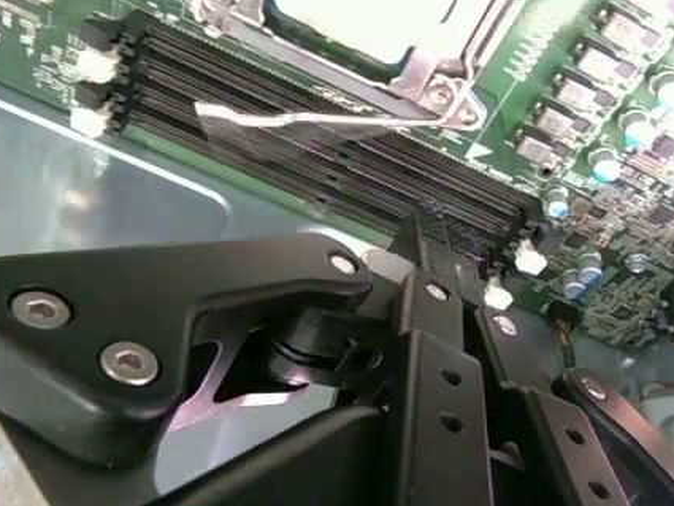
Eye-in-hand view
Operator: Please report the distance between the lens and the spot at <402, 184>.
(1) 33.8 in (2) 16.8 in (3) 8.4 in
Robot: 3
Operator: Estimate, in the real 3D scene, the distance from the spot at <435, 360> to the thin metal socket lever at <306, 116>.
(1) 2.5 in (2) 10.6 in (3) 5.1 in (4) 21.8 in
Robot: 3
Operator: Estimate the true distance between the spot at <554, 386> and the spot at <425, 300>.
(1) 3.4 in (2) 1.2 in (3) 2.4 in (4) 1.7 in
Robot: 2
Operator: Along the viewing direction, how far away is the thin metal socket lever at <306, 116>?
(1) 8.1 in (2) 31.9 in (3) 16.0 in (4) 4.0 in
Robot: 1
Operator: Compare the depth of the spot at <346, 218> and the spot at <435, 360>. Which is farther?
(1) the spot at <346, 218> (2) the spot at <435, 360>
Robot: 1
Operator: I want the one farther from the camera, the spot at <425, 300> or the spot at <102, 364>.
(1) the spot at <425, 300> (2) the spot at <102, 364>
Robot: 1
